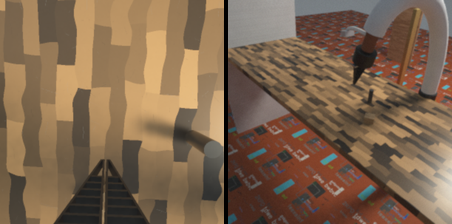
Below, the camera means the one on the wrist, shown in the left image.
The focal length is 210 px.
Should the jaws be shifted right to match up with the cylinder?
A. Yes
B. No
A.
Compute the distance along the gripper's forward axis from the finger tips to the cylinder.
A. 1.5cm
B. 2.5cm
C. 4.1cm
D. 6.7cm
D.
